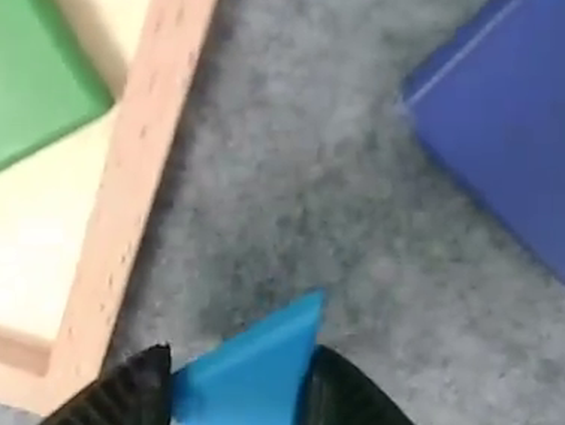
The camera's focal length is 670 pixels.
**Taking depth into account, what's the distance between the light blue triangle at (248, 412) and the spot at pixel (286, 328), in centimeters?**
About 1.7 centimeters apart.

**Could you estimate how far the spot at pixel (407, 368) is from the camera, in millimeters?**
That's 138 millimeters.

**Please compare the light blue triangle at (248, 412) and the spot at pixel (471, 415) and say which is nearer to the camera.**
I'd say the light blue triangle at (248, 412).

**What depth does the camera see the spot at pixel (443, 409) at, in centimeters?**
It's roughly 14.1 centimeters from the lens.

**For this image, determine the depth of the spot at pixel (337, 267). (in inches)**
Roughly 5.1 inches.

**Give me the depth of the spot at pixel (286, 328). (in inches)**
The depth is 4.4 inches.

